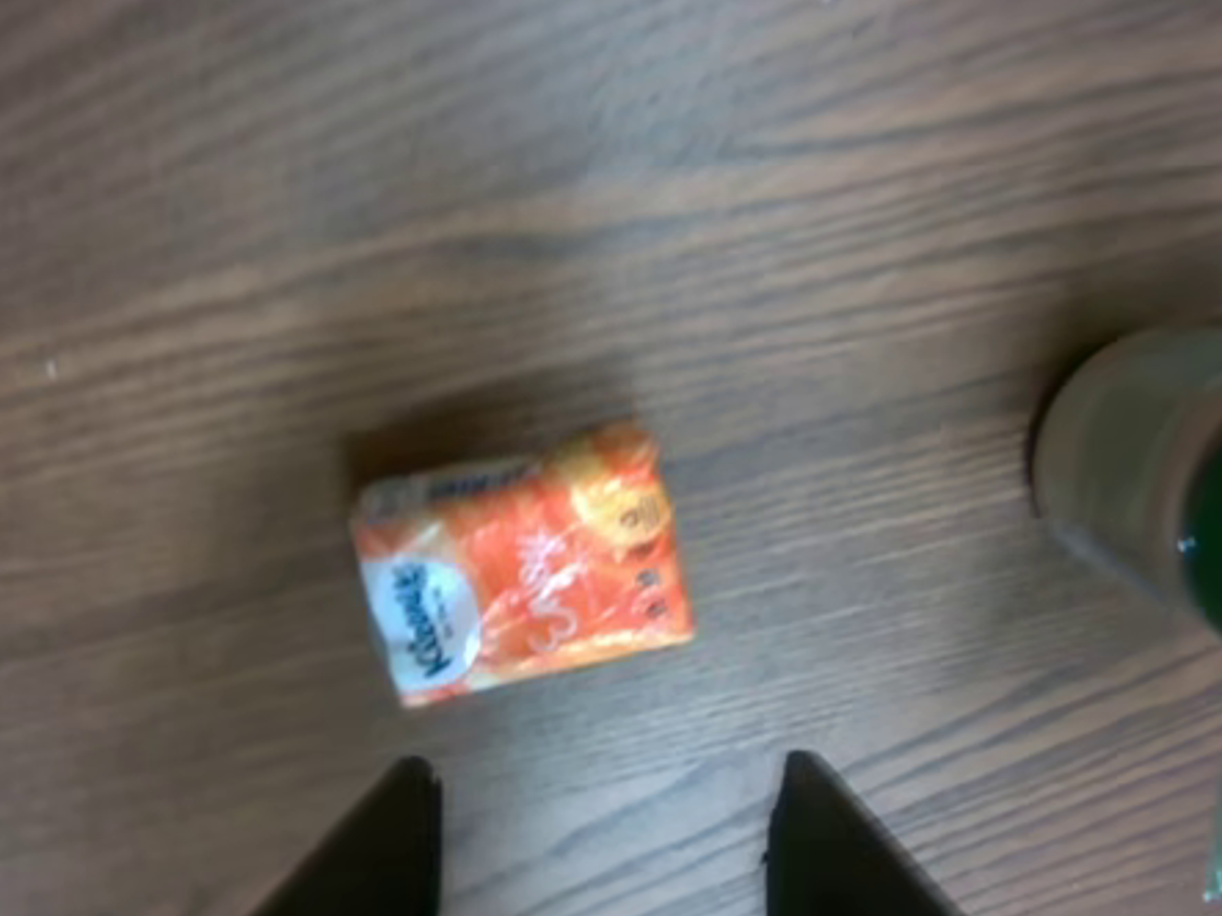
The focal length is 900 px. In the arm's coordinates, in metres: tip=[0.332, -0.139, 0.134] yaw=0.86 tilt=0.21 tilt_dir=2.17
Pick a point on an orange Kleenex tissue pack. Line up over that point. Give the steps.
Orange Kleenex tissue pack: pixel (517, 550)
Going straight down, the gripper lands at: (559, 515)
Gap right in the image ≈ -0.010 m
Gap up in the image ≈ -0.008 m
Image right, in the arm's axes = (cos(yaw), sin(yaw)) = (cos(0.86), sin(0.86)) = (0.652, 0.758)
Image up, in the arm's axes = (-sin(yaw), cos(yaw)) = (-0.758, 0.652)
Move = gap right * image right + gap up * image up = -0.010 * (0.652, 0.758) + (-0.008) * (-0.758, 0.652) = (0.000, -0.013) m
New position = tip + move = (0.332, -0.139) + (0.000, -0.013) = (0.332, -0.152) m
Length of the move = sqrt(0.000^2 + (-0.013)^2) = 0.013 m
Already lined up (within 0.02 m)? 0.013 < 0.02, so yes
